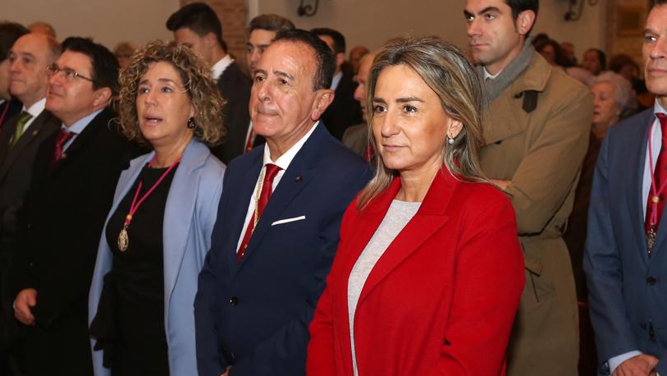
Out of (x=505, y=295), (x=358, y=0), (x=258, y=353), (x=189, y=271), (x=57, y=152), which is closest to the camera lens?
(x=505, y=295)

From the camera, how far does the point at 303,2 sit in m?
10.3

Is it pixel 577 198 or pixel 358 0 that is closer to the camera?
pixel 577 198

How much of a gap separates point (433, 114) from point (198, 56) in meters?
1.32

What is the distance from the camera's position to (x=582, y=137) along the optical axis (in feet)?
9.03

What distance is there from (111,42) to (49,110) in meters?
5.76

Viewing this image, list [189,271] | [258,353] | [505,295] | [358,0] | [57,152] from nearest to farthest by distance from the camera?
[505,295] → [258,353] → [189,271] → [57,152] → [358,0]

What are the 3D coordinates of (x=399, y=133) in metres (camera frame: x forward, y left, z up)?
(1.92, -0.14, 0.11)

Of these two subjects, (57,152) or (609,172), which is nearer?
(609,172)

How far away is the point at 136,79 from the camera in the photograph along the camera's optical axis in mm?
3066

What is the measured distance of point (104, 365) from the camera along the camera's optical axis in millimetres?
3011

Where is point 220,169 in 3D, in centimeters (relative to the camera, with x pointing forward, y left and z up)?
(292, 36, 6)

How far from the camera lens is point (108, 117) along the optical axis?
11.3 feet

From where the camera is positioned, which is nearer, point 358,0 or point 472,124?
point 472,124

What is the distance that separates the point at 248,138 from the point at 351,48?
643 cm

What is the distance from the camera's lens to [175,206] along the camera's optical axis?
2819 mm

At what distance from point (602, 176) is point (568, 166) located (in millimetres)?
138

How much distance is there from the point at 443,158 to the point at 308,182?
0.60 m

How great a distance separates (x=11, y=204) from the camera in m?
3.65

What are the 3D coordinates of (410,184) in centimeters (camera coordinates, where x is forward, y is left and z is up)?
(200, -17, 1)

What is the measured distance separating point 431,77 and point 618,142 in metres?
0.87

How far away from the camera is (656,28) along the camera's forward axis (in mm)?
2381

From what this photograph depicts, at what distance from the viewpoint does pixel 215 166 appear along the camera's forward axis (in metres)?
2.93
